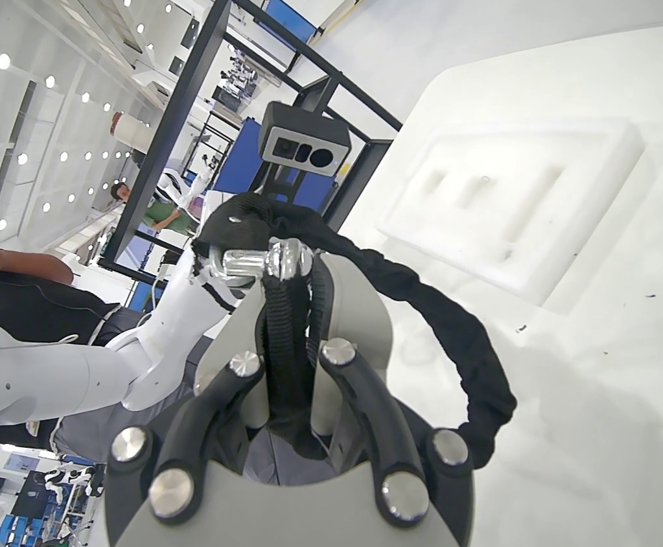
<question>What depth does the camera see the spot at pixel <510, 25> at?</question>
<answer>The camera is 196.0 cm from the spot at pixel <510, 25>.</answer>
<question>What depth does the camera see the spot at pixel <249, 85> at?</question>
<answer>The camera is 546.2 cm from the spot at pixel <249, 85>.</answer>
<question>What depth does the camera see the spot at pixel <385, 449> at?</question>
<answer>The camera is 6.5 cm from the spot at pixel <385, 449>.</answer>
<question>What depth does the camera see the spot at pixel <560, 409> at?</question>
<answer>The camera is 30.0 cm from the spot at pixel <560, 409>.</answer>
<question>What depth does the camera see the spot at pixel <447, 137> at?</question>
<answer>The camera is 53.8 cm from the spot at pixel <447, 137>.</answer>
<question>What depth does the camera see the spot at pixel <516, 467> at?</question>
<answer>The camera is 30.6 cm from the spot at pixel <516, 467>.</answer>
